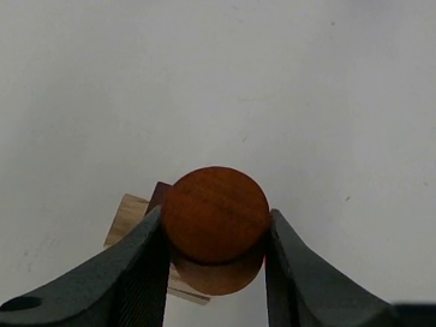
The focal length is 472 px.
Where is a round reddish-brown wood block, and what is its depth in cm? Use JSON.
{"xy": [216, 214], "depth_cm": 12.6}
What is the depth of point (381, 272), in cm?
33.9
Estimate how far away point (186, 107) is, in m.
0.36
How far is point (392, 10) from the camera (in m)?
0.44
